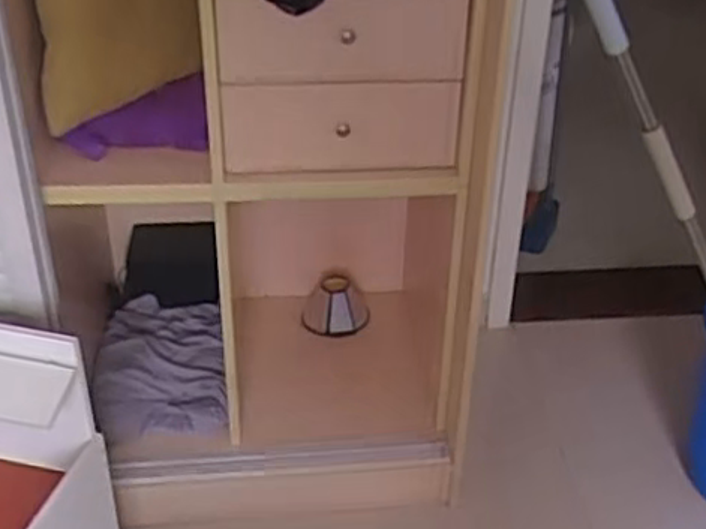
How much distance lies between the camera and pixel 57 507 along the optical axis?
1.431m

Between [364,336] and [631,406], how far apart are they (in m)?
0.653

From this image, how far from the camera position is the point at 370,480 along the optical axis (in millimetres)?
1713

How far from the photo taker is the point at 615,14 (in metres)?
1.073

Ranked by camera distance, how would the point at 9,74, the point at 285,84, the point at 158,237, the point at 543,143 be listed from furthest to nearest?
the point at 543,143, the point at 158,237, the point at 285,84, the point at 9,74

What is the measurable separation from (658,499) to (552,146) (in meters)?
0.923

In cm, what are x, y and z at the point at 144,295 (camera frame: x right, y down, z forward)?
(-44.1, 6.6, 191.6)

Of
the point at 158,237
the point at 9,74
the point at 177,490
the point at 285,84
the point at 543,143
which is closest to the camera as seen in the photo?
the point at 9,74

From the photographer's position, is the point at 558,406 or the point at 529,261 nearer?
the point at 558,406

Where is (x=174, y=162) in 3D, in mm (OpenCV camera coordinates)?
(-296, -170, 1490)

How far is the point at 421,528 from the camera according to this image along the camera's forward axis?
5.739 feet

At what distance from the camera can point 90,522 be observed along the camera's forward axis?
1495 millimetres

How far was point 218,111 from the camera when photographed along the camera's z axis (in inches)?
54.30

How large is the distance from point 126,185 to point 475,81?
0.571m

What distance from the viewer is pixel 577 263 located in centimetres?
247.3

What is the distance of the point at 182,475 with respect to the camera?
1654 mm

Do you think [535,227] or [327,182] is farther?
[535,227]

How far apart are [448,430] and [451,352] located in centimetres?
16.4

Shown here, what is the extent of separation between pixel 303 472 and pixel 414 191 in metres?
0.590

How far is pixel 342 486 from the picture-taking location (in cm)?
171.1

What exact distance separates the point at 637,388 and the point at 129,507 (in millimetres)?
1103

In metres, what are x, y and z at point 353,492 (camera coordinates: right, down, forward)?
(0.001, 0.433, 1.710)

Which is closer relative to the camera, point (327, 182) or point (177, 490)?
point (327, 182)
